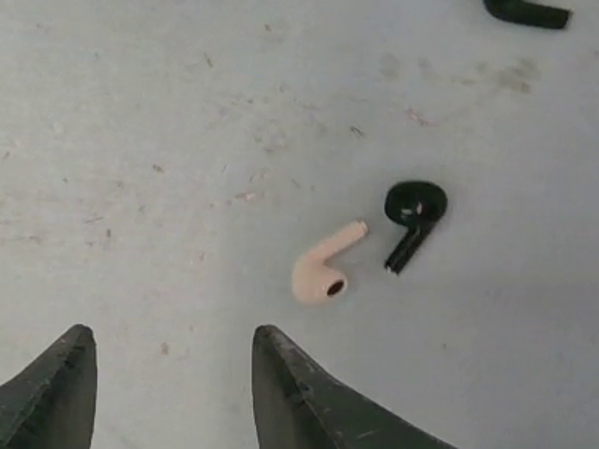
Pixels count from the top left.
Depth of the surface at x=467, y=442 from the viewer? -> 250 millimetres.
Say how far the surface at x=431, y=304 is from the surface at x=433, y=226. -> 32 millimetres.
Report the depth value at the surface at x=431, y=304. -> 234 millimetres.
How far is the surface at x=596, y=216 from where the picture was taken? -> 240 millimetres.
